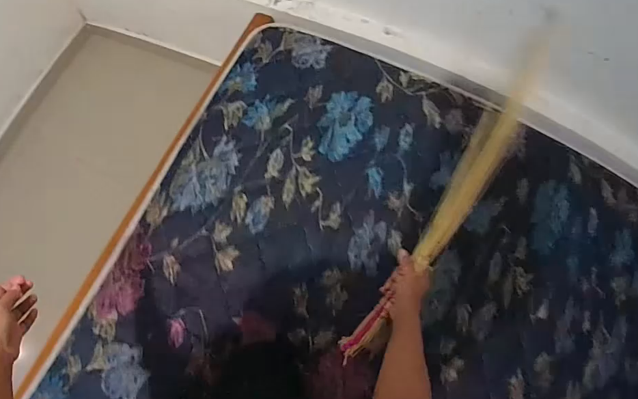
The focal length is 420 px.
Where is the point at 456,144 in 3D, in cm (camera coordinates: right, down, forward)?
(34.8, -12.3, 100.1)

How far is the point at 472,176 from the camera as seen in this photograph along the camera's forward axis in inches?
28.58

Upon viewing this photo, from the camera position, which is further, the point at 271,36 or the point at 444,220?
the point at 271,36

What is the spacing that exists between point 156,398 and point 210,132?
64.7 centimetres

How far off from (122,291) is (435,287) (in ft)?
2.327

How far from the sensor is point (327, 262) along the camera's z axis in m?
0.930

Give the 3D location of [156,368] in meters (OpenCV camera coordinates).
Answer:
(-0.337, 0.391, 0.840)

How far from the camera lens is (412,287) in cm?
69.6

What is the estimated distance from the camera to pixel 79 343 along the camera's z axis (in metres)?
0.831

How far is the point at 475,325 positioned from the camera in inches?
35.65

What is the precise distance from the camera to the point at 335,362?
879 mm

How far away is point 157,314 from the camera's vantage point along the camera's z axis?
2.851ft

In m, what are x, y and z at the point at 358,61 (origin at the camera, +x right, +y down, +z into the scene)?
(0.118, -0.362, 1.091)

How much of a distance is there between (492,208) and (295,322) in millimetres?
539

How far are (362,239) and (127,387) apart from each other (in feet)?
2.041

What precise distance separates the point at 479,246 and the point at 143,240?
790 millimetres

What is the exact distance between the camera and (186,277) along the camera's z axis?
90.1cm

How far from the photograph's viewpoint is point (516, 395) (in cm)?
84.3

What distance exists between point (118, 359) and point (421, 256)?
68.1 centimetres
